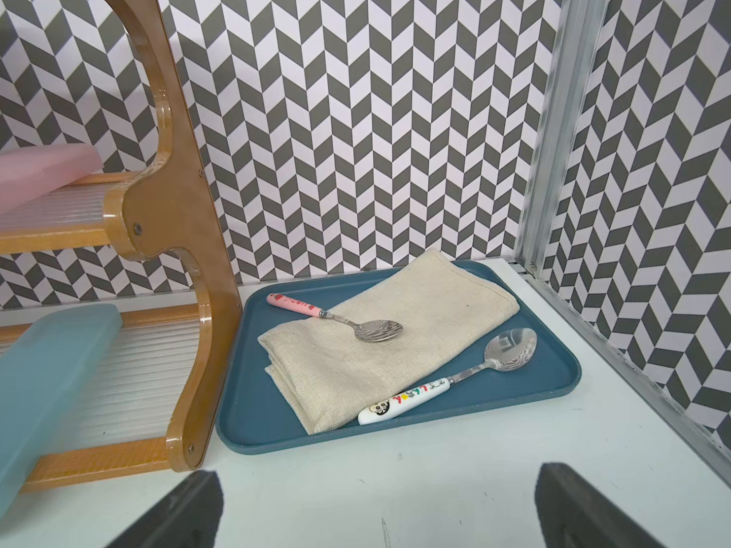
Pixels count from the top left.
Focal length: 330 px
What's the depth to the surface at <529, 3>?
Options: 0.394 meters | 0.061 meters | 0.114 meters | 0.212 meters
0.394 meters
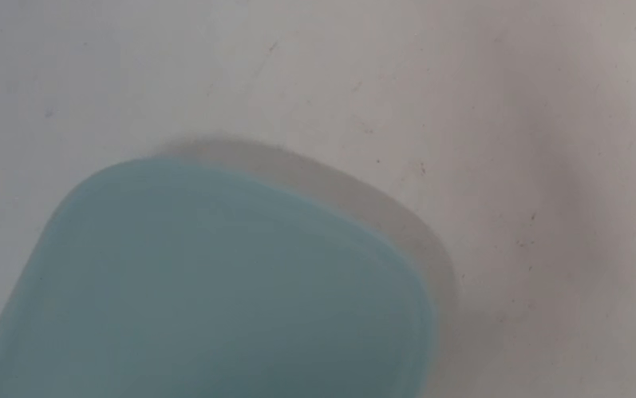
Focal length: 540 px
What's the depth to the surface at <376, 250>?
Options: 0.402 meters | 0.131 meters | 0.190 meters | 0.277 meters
0.131 meters
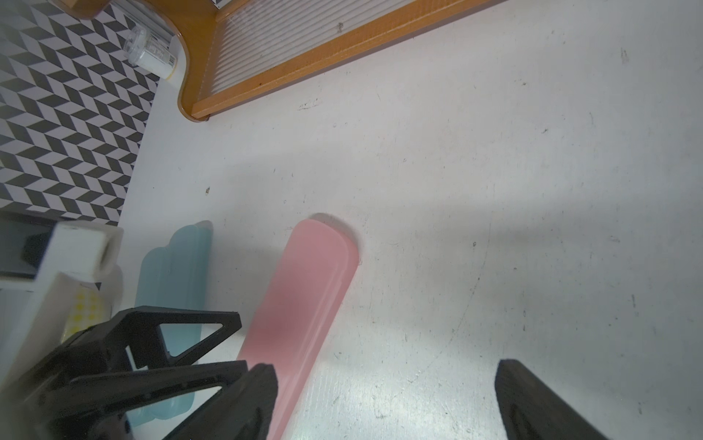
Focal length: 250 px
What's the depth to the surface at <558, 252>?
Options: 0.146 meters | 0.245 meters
0.146 meters
